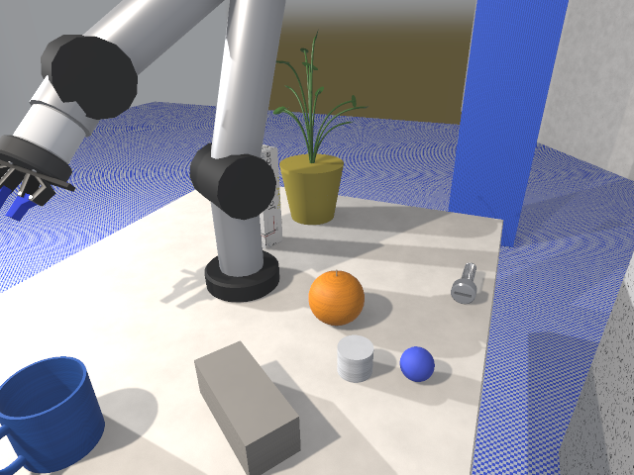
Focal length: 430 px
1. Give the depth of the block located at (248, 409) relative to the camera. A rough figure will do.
About 441 mm.
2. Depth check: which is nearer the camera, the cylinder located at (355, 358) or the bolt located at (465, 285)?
I'd say the cylinder.
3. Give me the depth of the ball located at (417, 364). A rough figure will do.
That's 518 mm.
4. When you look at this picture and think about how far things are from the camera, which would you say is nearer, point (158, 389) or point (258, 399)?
Point (258, 399).
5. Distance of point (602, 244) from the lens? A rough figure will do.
Looks like 2213 mm.
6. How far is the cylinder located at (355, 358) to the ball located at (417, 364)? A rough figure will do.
Best guess: 75 mm.
